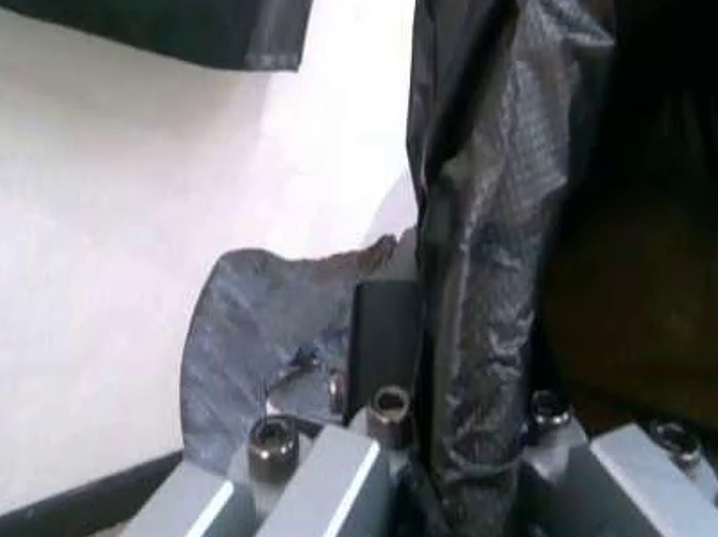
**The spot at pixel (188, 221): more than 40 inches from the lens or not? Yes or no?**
no

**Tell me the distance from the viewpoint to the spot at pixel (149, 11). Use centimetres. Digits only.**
34.9

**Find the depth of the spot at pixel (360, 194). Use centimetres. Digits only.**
67.2

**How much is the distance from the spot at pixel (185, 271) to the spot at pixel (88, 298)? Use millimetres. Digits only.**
87

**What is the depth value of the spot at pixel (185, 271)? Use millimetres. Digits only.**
543

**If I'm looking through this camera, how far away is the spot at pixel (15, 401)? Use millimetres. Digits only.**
479

